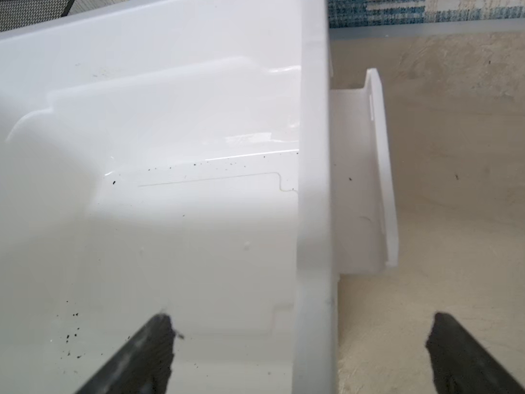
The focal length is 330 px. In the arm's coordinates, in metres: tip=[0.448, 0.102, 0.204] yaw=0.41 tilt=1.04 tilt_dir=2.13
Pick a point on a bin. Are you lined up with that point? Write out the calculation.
Bin: at (314, 117)
Going straight down, the gripper lands at: (309, 340)
Error right in the image ~ 0.006 m
Error up in the image ~ 0.078 m
Image right, in the arm's axes = (cos(yaw), sin(yaw)) = (cos(0.41), sin(0.41)) = (0.917, 0.399)
Image up, in the arm's axes = (-sin(yaw), cos(yaw)) = (-0.399, 0.917)
Move = error right * image right + error up * image up = 0.006 * (0.917, 0.399) + 0.078 * (-0.399, 0.917) = (-0.026, 0.074) m
New position = tip + move = (0.448, 0.102) + (-0.026, 0.074) = (0.422, 0.176) m
Distance to move = sqrt((-0.026)**2 + 0.074**2) = 0.078 m
Lined up (within 0.02 m)? 0.078 >= 0.02, so no
